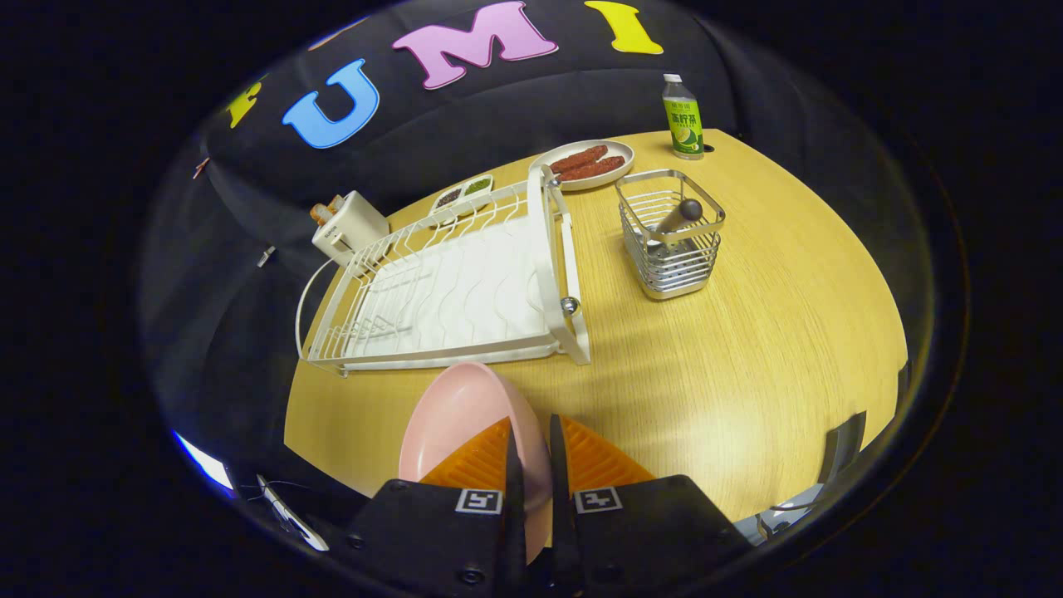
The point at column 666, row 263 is 5.0 cm above the work surface.
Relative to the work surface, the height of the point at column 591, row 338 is 0.0 cm.
